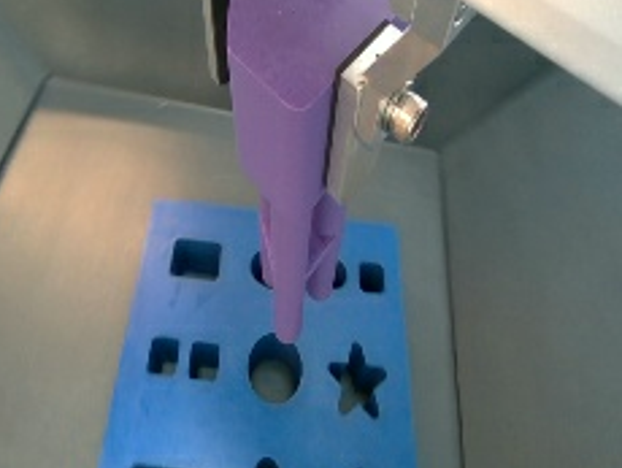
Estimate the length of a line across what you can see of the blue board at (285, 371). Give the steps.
Real size ≈ 22.5 cm
Opposite edges: (120, 371), (407, 371)
Size in pixels = 407 - 120 = 287 px
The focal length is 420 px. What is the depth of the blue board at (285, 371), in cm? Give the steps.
Depth = focal length * real size / size in pixels = 420 * 22.5 / 287 = 32.9 cm
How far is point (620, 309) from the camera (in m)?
0.30
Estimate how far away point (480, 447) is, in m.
0.34
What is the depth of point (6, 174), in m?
0.46
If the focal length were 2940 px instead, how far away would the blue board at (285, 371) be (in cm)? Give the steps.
Depth = focal length * real size / size in pixels = 2940 * 22.5 / 287 = 230.5 cm
